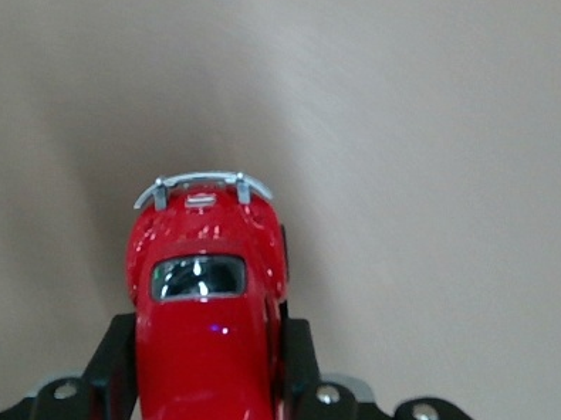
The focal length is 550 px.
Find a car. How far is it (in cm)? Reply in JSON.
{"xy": [208, 258], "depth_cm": 13.7}
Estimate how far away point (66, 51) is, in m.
0.201
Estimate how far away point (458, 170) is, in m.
0.211
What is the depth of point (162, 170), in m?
0.206
